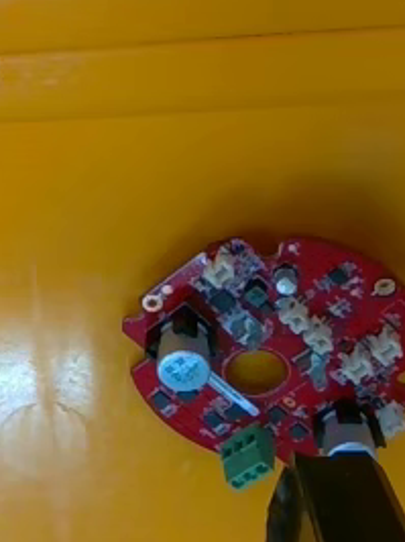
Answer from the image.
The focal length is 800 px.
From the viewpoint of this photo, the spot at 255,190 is 24.2 centimeters away.
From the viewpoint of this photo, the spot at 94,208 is 23.9 centimeters away.
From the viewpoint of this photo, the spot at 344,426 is 27.2 centimeters away.
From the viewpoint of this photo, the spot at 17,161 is 22.8 centimeters away.
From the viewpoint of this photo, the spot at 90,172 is 23.2 centimeters away.
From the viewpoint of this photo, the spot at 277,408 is 27.7 centimeters away.
